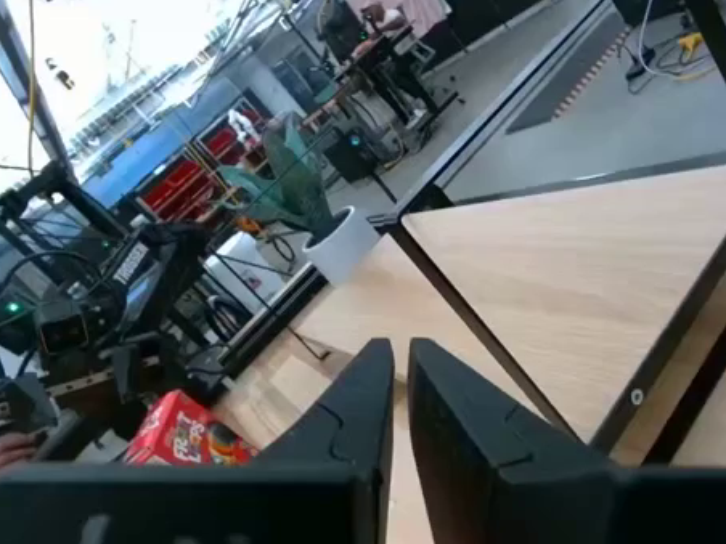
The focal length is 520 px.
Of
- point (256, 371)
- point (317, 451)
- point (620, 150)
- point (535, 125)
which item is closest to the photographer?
point (317, 451)

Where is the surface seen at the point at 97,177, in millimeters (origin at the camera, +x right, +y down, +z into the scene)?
(-1947, -694, 3754)

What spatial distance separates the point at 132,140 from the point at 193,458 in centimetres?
394.4

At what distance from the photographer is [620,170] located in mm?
2217

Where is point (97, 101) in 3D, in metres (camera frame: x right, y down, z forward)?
(-1.919, -1.228, 3.693)

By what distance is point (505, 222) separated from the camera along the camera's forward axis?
1.424 feet

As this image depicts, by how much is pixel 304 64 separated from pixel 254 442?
161.31 inches

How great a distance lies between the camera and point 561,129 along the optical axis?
10.349ft

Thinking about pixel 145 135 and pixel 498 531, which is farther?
pixel 145 135

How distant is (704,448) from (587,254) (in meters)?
0.133

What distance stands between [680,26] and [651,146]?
1.311 metres

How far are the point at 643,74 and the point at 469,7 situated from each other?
172.1 cm

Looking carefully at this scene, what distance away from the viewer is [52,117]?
360.6 cm

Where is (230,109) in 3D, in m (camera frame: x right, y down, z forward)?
(-1.032, -1.262, 4.031)

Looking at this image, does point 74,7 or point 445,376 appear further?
point 74,7

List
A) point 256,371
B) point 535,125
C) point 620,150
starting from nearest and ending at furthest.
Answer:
point 256,371 < point 620,150 < point 535,125

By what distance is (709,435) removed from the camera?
0.230m

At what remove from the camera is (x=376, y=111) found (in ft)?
13.558

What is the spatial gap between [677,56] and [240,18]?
2.961 metres

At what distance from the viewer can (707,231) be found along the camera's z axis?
0.916 ft

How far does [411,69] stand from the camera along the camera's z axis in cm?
414.0

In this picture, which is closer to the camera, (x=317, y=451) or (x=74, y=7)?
(x=317, y=451)

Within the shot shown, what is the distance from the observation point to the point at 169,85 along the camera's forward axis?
385.4 centimetres
